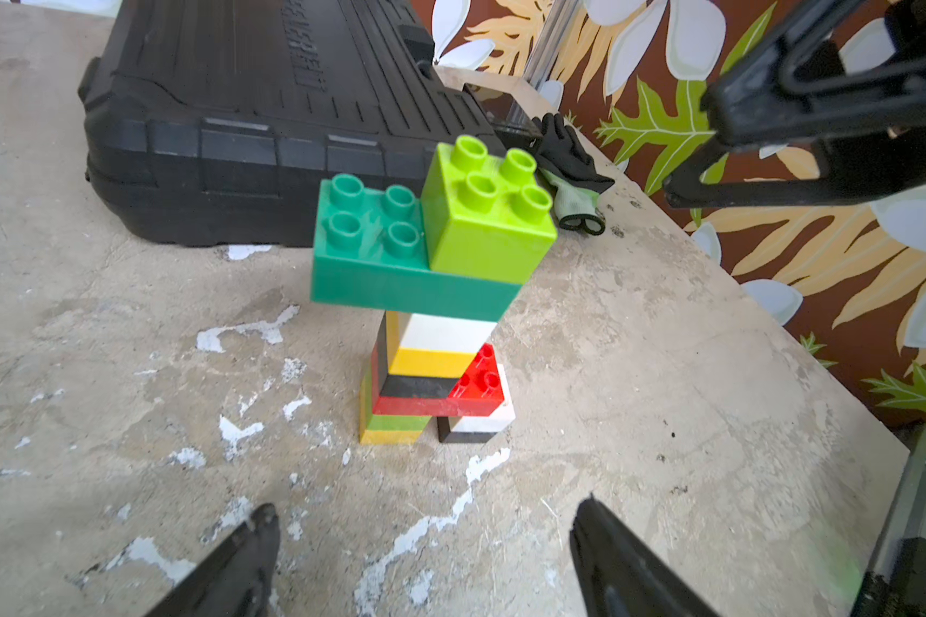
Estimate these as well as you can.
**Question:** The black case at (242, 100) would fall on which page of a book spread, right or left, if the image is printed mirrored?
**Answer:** right

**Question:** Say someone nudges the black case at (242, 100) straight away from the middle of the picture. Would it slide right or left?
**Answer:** left

